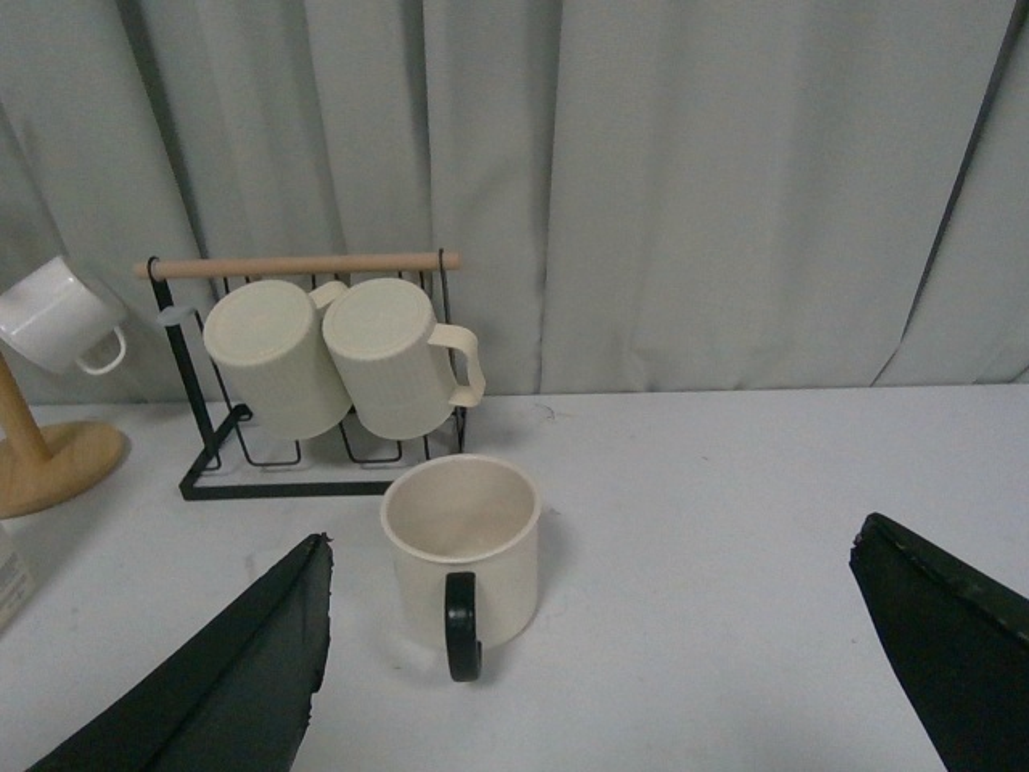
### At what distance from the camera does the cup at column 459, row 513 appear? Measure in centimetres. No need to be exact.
approximately 43 centimeters

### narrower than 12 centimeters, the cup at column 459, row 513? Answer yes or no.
yes

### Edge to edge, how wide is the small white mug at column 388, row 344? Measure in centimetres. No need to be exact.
approximately 9 centimeters

